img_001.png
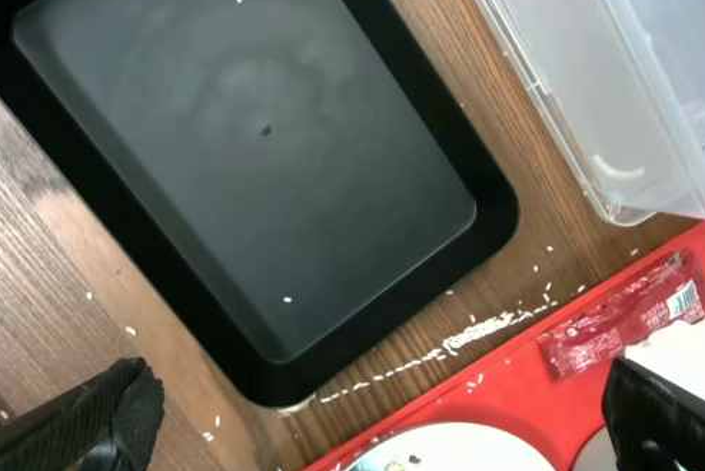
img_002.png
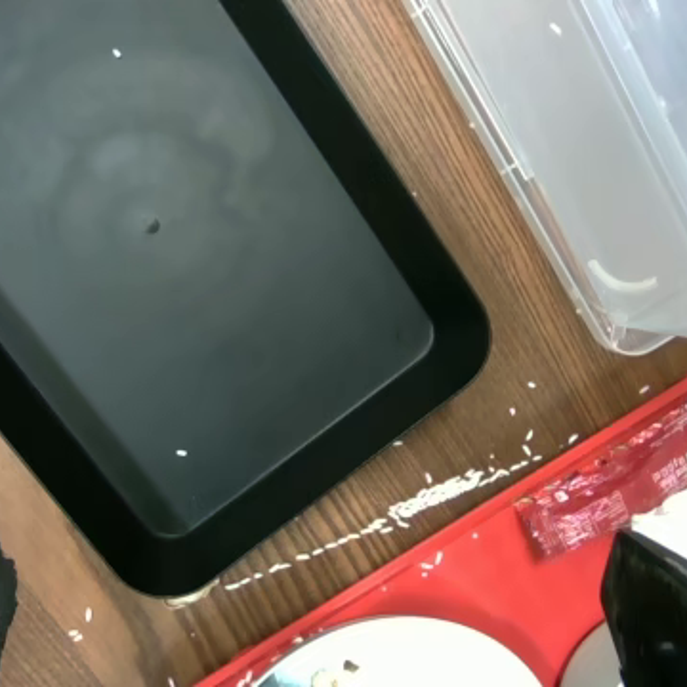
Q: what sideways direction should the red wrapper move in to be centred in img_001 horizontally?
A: left
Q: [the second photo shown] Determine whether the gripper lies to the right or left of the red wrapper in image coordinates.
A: left
